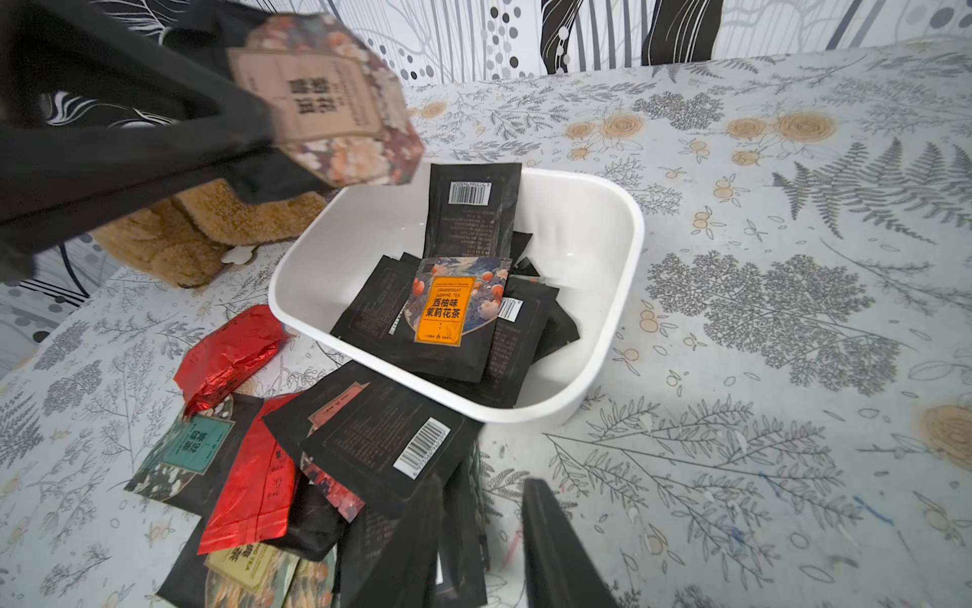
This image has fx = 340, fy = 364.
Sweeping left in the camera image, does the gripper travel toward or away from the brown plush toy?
toward
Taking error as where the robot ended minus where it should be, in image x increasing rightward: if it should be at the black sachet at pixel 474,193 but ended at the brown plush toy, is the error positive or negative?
negative
